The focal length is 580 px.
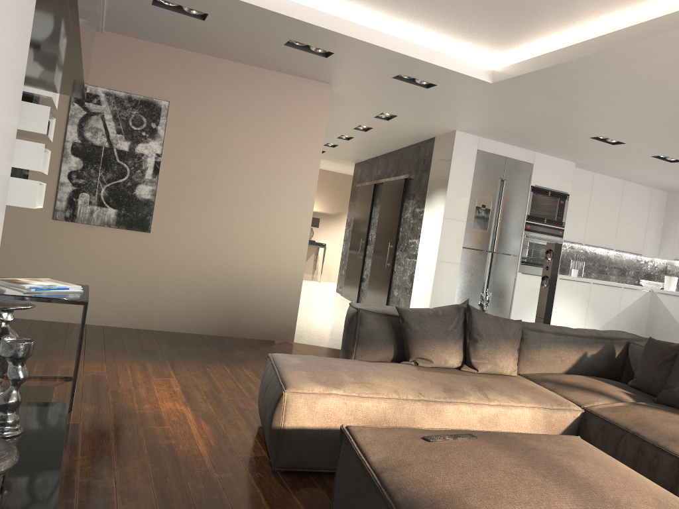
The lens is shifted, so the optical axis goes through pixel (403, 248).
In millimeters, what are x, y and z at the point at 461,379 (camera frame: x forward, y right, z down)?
(3060, 301, 686)

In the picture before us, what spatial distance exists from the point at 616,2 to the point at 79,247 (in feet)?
14.9

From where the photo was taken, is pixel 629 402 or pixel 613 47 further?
pixel 613 47

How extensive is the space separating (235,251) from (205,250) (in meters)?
0.26

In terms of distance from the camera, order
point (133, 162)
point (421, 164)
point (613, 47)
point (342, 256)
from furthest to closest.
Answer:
point (342, 256), point (421, 164), point (133, 162), point (613, 47)

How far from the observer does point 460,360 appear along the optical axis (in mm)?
3343

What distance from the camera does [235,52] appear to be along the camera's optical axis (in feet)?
16.4

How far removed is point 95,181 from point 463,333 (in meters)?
3.52

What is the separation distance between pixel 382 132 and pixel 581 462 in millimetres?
6105

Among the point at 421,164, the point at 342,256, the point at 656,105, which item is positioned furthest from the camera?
the point at 342,256

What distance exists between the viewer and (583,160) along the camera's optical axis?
7.43 metres

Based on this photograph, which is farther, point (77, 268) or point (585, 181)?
point (585, 181)

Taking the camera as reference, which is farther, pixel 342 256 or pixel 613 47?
pixel 342 256

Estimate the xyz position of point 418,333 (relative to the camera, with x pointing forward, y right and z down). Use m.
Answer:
(3.28, 0.08, 0.47)

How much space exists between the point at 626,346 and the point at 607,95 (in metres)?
2.01

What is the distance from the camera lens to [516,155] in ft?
23.7

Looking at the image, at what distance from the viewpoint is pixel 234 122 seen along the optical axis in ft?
17.5

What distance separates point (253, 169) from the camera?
5397 mm

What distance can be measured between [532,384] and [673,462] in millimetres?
983

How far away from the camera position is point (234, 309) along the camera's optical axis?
541 cm

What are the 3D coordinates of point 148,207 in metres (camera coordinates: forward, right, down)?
(5.10, -2.23, -0.36)

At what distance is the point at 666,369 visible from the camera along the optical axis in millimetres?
3366

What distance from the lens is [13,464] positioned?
3.51ft
